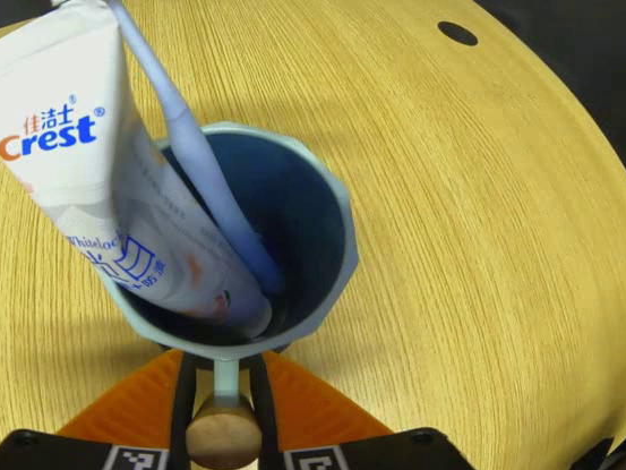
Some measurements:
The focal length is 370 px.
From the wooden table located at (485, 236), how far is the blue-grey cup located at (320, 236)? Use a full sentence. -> The estimated distance from the blue-grey cup located at (320, 236) to the wooden table located at (485, 236) is 0.187 metres.
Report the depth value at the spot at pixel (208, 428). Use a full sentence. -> The estimated depth of the spot at pixel (208, 428) from the camera is 0.089 metres.
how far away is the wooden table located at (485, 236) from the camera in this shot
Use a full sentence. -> Seen from the camera, the wooden table located at (485, 236) lies at a depth of 0.272 metres.
